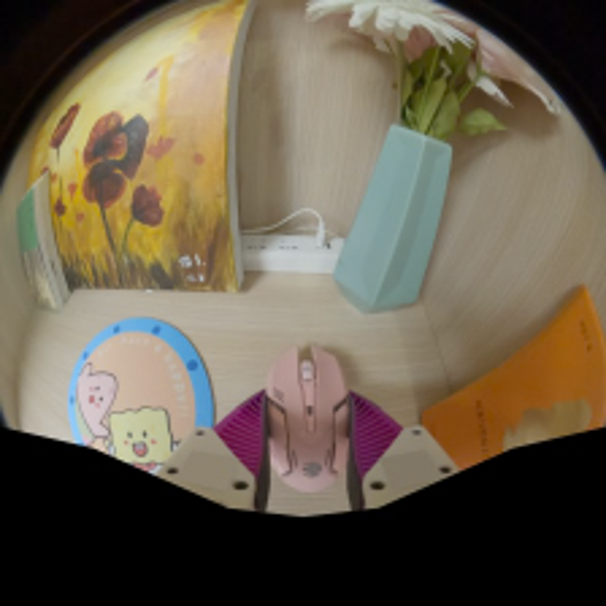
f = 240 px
Comparing the spot at pixel (290, 182) with the spot at pixel (179, 374), the nearer to the camera is the spot at pixel (179, 374).
Comparing the spot at pixel (366, 147) with the spot at pixel (415, 263), the nearer to the camera is the spot at pixel (415, 263).
Comparing the spot at pixel (396, 399) with the spot at pixel (309, 223), the nearer to the camera is the spot at pixel (396, 399).
The distance from the camera to the spot at pixel (445, 242) comes out to 0.236 meters.
The spot at pixel (290, 182) and the spot at pixel (445, 242) are 0.207 meters apart.
